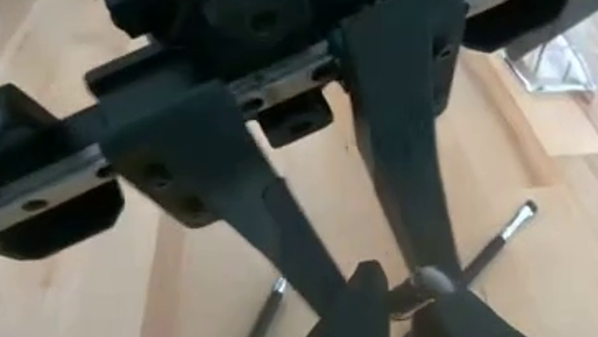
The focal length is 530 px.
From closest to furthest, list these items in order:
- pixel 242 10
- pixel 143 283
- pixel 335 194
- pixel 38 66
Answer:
pixel 242 10 < pixel 143 283 < pixel 335 194 < pixel 38 66

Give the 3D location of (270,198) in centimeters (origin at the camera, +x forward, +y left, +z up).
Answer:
(12.0, 0.6, -0.7)

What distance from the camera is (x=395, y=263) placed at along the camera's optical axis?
0.864ft

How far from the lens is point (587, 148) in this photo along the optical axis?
1.062 feet

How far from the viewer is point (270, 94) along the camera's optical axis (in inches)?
5.52

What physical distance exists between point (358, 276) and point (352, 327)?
2.3 centimetres

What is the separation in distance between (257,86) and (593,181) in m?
0.249

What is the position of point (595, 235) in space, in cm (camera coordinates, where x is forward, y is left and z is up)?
(27.1, -15.9, -3.6)

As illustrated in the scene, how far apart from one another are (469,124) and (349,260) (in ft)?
0.458

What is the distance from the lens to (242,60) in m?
0.133

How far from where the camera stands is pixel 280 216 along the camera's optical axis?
0.392ft

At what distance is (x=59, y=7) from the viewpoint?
1.568 feet

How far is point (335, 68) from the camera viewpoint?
0.444ft

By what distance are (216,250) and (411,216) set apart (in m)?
0.172

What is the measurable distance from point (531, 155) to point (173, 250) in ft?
0.714

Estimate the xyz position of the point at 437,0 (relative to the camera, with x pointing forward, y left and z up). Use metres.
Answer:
(0.121, -0.032, 0.038)

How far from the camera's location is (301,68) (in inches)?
5.37

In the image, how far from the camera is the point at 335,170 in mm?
315

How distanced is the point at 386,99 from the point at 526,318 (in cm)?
16.6

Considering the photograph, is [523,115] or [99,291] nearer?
[99,291]

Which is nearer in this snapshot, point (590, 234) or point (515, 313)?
point (515, 313)

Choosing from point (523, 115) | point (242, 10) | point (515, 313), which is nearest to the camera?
point (242, 10)

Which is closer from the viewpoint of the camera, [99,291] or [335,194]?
[99,291]
